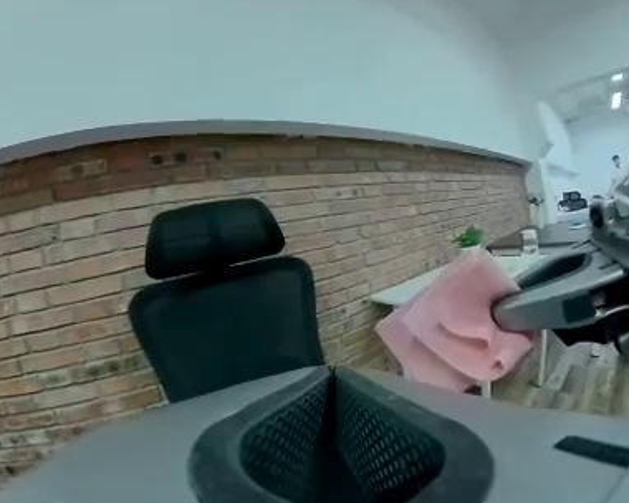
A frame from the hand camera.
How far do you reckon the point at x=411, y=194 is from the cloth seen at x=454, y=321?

The point at x=411, y=194 and the cloth seen at x=454, y=321 sit about 117.5 centimeters from each other.

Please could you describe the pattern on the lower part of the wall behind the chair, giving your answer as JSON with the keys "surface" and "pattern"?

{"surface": "lower wall", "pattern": "rows of bricks"}

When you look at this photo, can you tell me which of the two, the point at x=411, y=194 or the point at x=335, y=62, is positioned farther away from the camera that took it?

Seen from the camera, of the point at x=411, y=194 and the point at x=335, y=62 the further one is the point at x=411, y=194.

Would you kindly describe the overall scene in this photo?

The photo shows an indoor space that looks like an office, with a black high-backed chair beside a grey surface. On the right, a mechanical gripper holds a pink cloth, while a dark gripper with textured inner faces sits at the bottom edge. Further back there are tables, a green plant and a brighter area beyond.

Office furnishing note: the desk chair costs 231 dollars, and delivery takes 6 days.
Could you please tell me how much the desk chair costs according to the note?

It costs 231 dollars.

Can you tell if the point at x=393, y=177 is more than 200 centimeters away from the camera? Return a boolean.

False

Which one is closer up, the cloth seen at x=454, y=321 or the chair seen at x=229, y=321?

In the depth comparison of the cloth seen at x=454, y=321 and the chair seen at x=229, y=321, the closer one is the cloth.

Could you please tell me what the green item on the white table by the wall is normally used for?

It is a plant, which is normally used to decorate a room and make it feel fresher.

